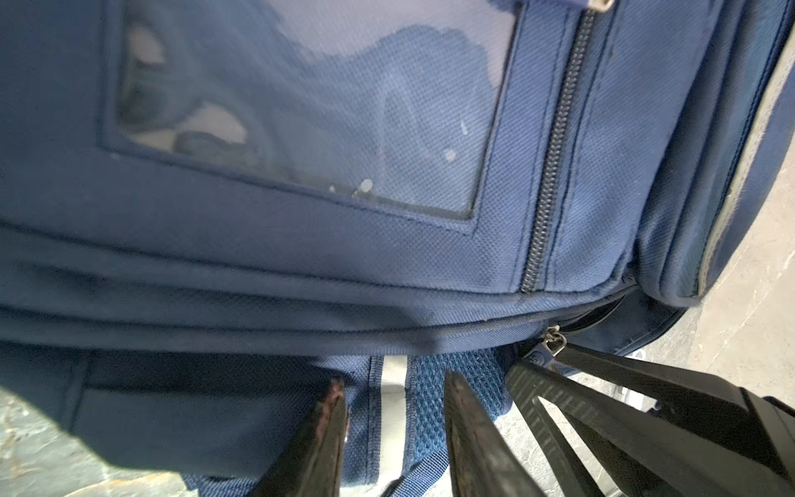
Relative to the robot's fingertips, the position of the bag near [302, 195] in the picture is higher.
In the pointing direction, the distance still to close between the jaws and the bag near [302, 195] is 0.7 centimetres.
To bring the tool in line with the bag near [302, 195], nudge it left.
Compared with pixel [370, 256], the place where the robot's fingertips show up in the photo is lower.
